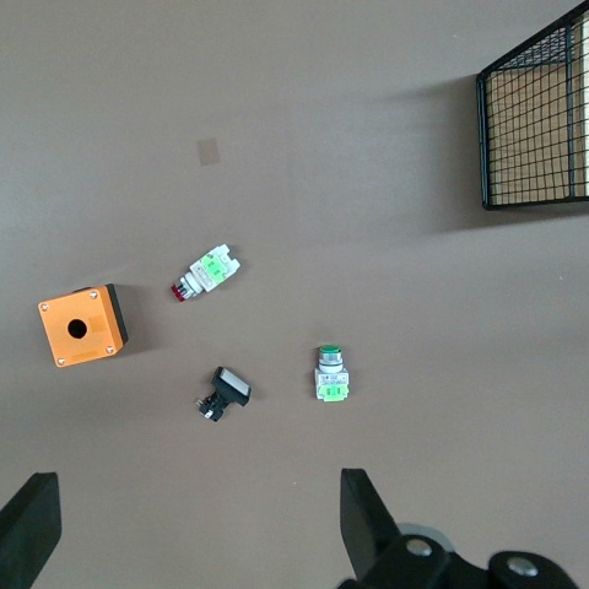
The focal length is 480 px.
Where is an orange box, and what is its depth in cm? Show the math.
Location: (84, 319)
Edge pixels: (47, 336), (120, 316)
Size in pixels = sqrt((120 - 47)**2 + (336 - 316)**2) = 76 px
Physical size ~ 8.4 cm
Distance from the camera = focal length * physical size / size in pixels = 480 * 8.4 / 76 = 53.1 cm
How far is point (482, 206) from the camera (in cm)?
56.4
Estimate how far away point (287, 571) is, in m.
0.641
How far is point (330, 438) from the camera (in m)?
0.611
